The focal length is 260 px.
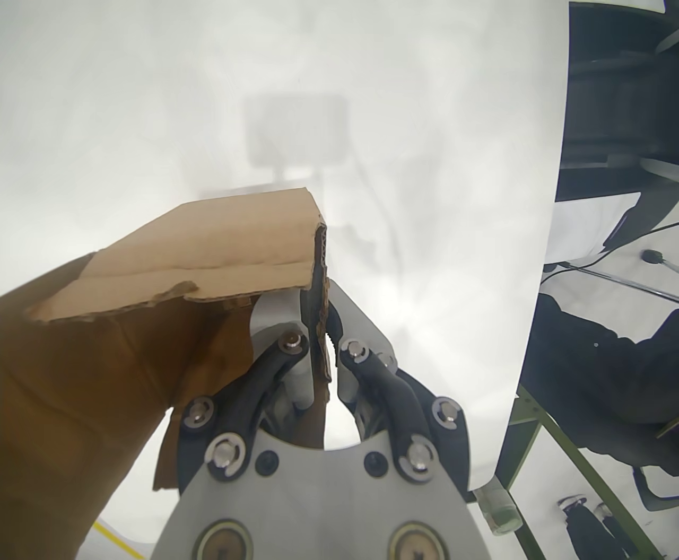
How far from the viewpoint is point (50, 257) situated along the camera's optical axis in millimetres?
186

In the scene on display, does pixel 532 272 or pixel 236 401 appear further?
pixel 532 272

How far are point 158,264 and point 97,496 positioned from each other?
88 millimetres

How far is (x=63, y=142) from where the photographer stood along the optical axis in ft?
0.514

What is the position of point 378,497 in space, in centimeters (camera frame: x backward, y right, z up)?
(-5.2, 1.1, -4.5)

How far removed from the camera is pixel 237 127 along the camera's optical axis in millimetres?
165

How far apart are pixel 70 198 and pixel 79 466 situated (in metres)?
0.186

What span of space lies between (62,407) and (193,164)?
0.513ft

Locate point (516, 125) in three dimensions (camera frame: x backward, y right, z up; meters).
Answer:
(-0.178, 0.142, 0.117)

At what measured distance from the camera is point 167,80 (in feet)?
0.493

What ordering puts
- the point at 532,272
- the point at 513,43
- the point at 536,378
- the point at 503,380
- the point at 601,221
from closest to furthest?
the point at 513,43 → the point at 532,272 → the point at 503,380 → the point at 601,221 → the point at 536,378

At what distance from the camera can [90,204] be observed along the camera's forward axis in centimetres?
17.5

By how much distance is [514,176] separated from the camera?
0.193 metres

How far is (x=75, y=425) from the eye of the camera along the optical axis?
0.252 feet

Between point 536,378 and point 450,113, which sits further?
point 536,378

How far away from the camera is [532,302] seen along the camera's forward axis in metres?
0.245

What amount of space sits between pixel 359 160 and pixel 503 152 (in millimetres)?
111

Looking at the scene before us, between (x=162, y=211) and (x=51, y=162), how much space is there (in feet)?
0.268

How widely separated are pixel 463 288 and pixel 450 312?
2.6 cm

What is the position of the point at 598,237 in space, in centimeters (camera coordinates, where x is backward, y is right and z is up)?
(-48.6, 56.7, 9.7)

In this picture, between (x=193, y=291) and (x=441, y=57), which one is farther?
(x=441, y=57)

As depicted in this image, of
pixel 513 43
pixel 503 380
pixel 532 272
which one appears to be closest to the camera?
pixel 513 43

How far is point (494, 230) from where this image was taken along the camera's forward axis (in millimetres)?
210
